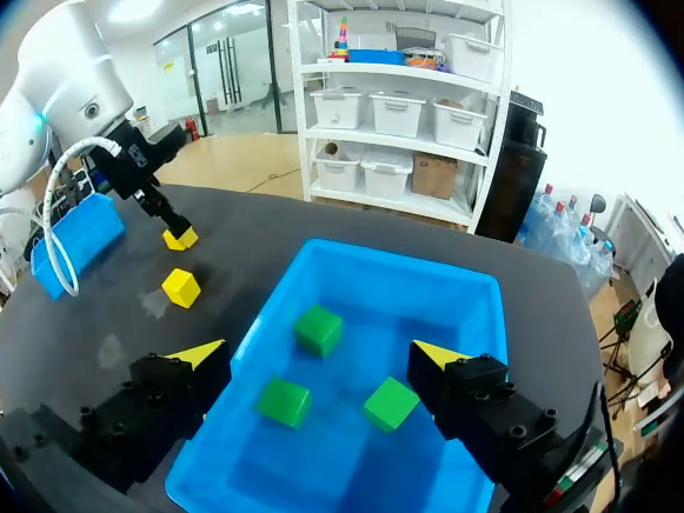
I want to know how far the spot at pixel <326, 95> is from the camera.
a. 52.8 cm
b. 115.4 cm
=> b. 115.4 cm
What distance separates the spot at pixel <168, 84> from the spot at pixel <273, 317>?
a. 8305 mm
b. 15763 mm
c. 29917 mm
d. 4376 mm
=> d. 4376 mm
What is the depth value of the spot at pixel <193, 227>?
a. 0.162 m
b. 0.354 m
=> b. 0.354 m
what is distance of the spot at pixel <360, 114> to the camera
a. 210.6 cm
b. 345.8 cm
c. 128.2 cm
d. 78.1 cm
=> c. 128.2 cm
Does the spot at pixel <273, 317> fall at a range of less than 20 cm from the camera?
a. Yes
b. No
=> a. Yes
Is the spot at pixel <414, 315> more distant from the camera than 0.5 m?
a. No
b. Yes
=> a. No
